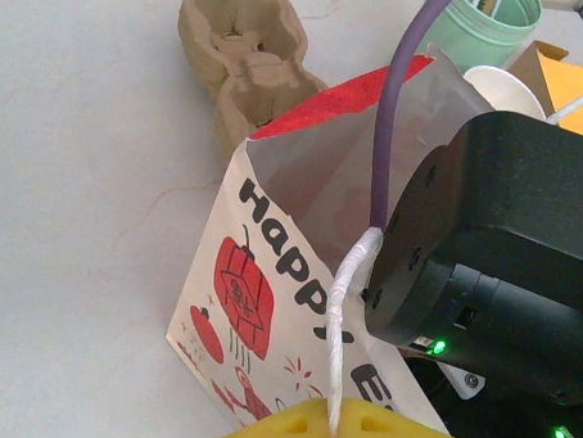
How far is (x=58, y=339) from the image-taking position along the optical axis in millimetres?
370

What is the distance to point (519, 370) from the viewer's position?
12.4cm

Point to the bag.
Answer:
(248, 305)

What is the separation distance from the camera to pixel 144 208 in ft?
1.429

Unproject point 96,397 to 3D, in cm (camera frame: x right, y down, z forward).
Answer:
(-13.6, 12.5, 35.8)

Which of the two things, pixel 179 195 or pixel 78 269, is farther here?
pixel 179 195

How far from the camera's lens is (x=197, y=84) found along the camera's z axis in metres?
0.515

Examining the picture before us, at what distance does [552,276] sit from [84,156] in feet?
1.365

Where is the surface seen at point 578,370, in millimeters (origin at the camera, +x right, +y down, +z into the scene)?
(72, 38, 120)

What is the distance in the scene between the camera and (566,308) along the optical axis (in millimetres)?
115

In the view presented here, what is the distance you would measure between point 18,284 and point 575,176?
382 millimetres

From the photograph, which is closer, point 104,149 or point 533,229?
point 533,229

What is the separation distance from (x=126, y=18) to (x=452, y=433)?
0.498 metres

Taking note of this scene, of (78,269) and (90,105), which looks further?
(90,105)

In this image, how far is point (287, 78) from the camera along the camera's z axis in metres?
0.450

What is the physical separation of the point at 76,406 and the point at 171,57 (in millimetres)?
339

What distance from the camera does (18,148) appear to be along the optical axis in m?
0.431

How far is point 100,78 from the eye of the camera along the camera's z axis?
485 mm
